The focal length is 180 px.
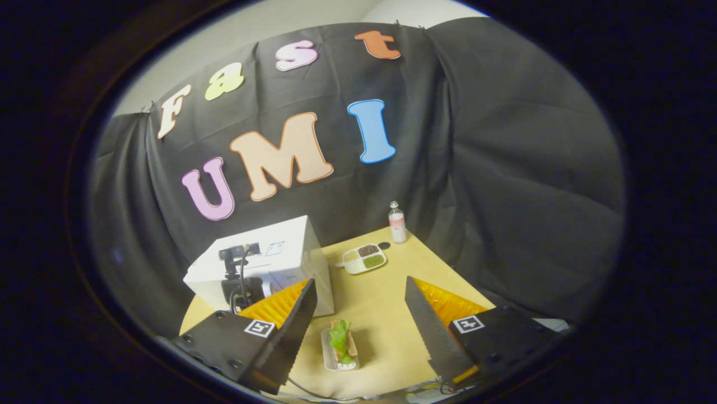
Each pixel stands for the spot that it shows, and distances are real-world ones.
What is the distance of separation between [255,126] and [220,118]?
203 mm

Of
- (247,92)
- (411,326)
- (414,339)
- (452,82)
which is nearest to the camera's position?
(414,339)

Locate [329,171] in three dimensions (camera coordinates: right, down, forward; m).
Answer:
(-0.119, -0.158, 0.691)

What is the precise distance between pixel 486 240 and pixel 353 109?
90.4 centimetres

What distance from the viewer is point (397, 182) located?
2.502 feet

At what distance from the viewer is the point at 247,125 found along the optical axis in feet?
1.79

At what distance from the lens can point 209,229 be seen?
0.64 meters

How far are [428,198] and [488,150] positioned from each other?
399mm

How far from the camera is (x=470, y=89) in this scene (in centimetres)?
50.9

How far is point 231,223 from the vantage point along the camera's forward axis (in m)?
0.66

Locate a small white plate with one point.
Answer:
[330, 359]

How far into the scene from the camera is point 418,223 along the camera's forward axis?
33.98 inches

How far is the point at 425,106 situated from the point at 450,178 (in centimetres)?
42.0

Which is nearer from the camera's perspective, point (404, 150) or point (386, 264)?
point (386, 264)

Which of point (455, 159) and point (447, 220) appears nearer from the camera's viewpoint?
point (455, 159)

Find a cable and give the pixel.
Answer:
(242, 266)

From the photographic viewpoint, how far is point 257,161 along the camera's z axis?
0.61 m

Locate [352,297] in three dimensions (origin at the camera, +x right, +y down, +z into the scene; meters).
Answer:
(-0.022, 0.317, 0.492)

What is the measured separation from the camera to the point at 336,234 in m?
0.80
